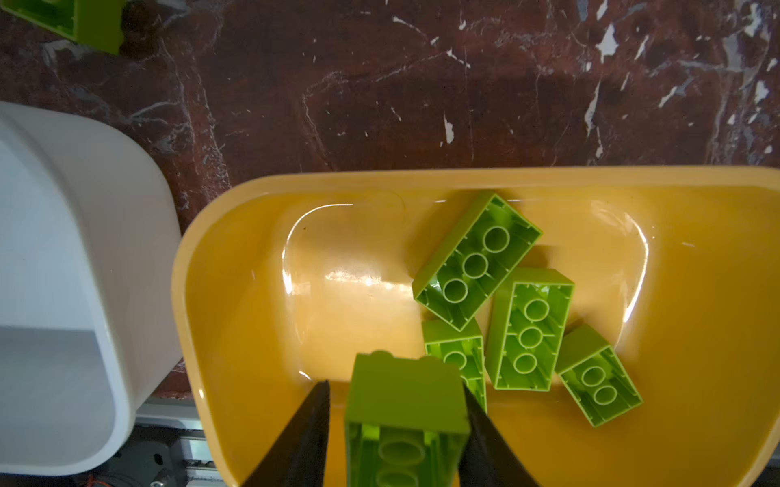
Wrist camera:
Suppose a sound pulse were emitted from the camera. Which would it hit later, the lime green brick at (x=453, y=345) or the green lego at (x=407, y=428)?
The lime green brick.
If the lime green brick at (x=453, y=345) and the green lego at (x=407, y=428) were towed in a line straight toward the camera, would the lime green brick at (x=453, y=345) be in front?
No.
